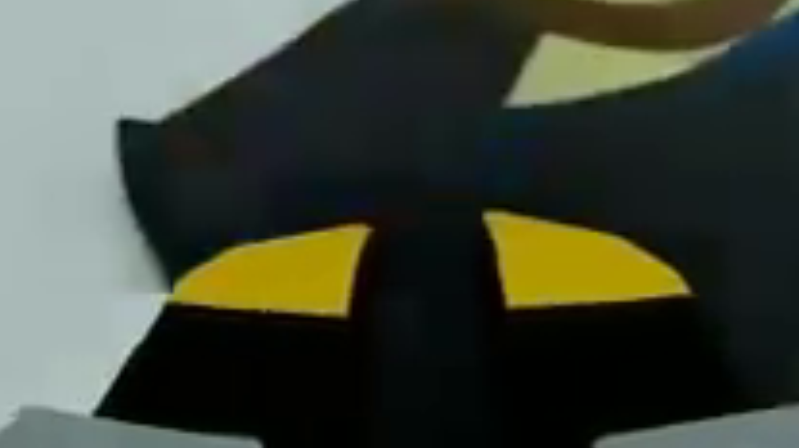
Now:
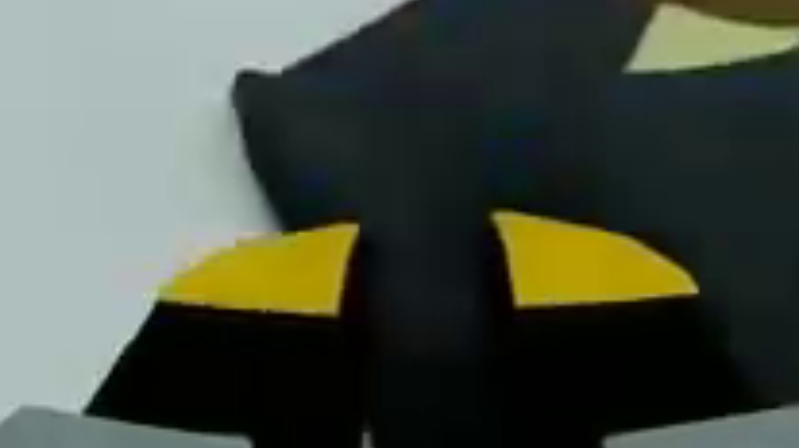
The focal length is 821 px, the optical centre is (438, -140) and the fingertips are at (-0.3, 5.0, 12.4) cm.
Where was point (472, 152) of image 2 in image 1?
[356, 192]
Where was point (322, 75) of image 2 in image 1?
[202, 121]
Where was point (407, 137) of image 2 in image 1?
[288, 178]
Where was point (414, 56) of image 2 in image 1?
[293, 99]
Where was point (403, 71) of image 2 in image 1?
[282, 115]
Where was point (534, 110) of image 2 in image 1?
[413, 148]
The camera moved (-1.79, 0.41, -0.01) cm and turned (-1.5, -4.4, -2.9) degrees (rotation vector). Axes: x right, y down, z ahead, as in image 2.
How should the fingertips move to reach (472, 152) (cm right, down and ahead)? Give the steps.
Same point in image 1: (356, 192)
Lens distortion: too large to triangulate
Estimated depth ≈ 18.6 cm
Right of the camera ≈ 0.8 cm
Down from the camera ≈ 6.9 cm
From the fingertips = (right, down, depth) - fingertips = (0.8, 6.9, 18.6) - (-0.3, 5.0, 12.4) = (1.1, 1.9, 6.2) cm
Between the fingers? no
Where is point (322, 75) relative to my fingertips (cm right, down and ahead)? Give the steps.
Same point in image 1: (202, 121)
Lens distortion: too large to triangulate
Estimated depth ≈ 20.5 cm
Right of the camera ≈ -3.0 cm
Down from the camera ≈ 5.5 cm
From the fingertips = (right, down, depth) - fingertips = (-3.0, 5.5, 20.5) - (-0.3, 5.0, 12.4) = (-2.7, 0.5, 8.1) cm
Between the fingers? no
